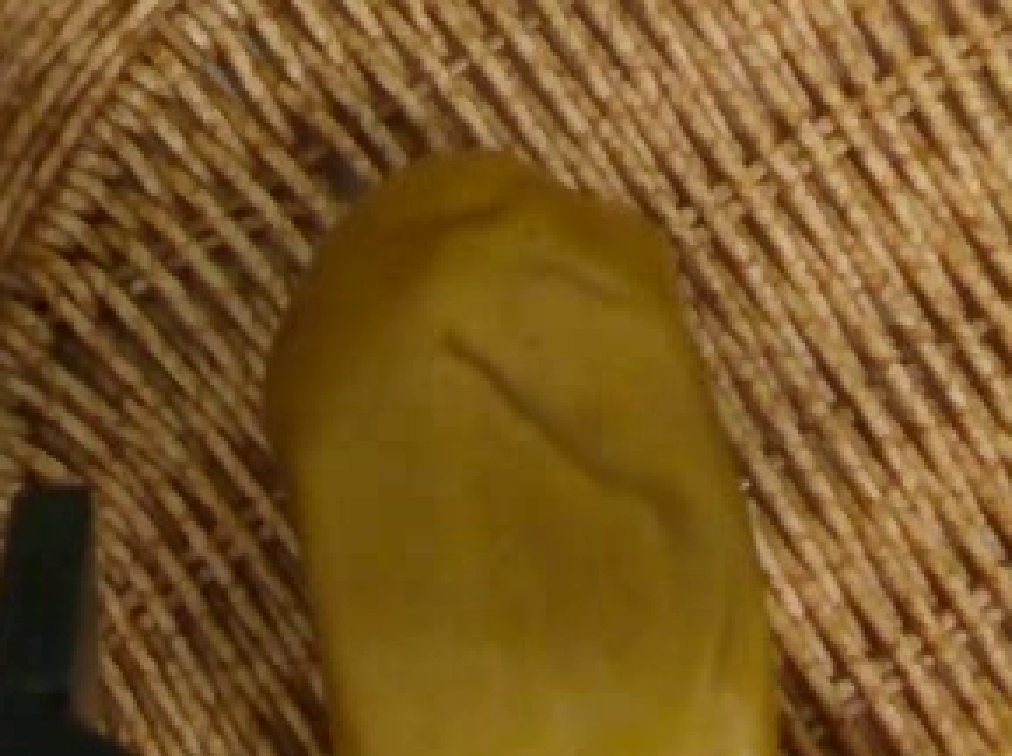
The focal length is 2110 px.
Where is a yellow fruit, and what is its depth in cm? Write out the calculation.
Pixel: (530, 516)
Edges: (302, 565), (739, 482)
Span in pixels = √((739 − 302)² + (565 − 482)²) = 445 px
Real span ≈ 4.6 cm
Depth = focal length × real span / span in pixels = 2110 × 4.6 / 445 = 21.8 cm
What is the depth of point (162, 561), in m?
0.269
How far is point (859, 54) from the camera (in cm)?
27.4
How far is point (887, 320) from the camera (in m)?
0.271
